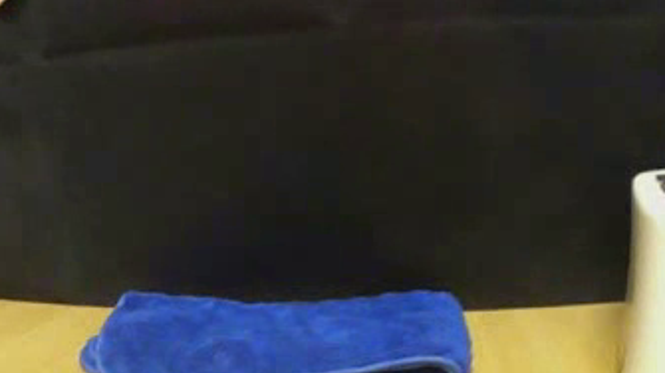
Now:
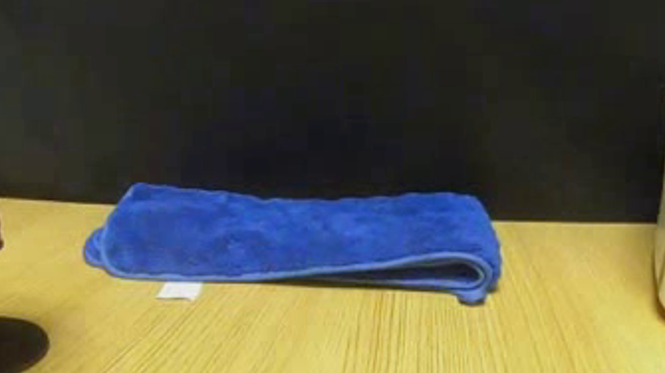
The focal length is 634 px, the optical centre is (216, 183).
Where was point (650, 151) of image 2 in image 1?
[616, 239]
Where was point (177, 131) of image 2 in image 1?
[164, 237]
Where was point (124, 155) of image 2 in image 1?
[114, 259]
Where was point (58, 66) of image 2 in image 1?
[48, 175]
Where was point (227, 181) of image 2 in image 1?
[213, 283]
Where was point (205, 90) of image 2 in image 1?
[188, 198]
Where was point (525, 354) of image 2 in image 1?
out of view
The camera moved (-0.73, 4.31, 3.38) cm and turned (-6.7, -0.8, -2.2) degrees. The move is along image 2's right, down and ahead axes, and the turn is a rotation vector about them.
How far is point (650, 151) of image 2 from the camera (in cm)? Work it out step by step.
In image 1: (616, 239)
Lens distortion: too large to triangulate
Estimated depth ≈ 45.6 cm
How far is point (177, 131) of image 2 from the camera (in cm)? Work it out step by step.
In image 1: (164, 237)
Lens distortion: too large to triangulate
Estimated depth ≈ 61.4 cm
